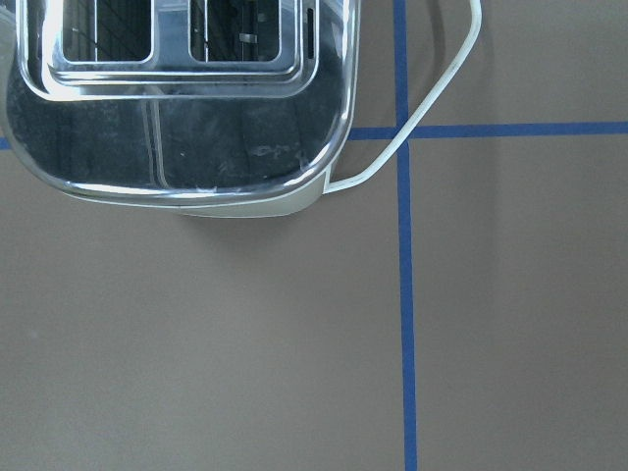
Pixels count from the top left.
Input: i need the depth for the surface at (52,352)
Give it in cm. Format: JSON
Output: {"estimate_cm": 37.0}
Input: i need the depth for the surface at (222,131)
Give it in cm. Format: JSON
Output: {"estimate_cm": 18.6}
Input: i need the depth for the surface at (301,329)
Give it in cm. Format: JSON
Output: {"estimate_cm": 37.0}
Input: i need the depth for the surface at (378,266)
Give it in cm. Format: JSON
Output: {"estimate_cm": 36.9}
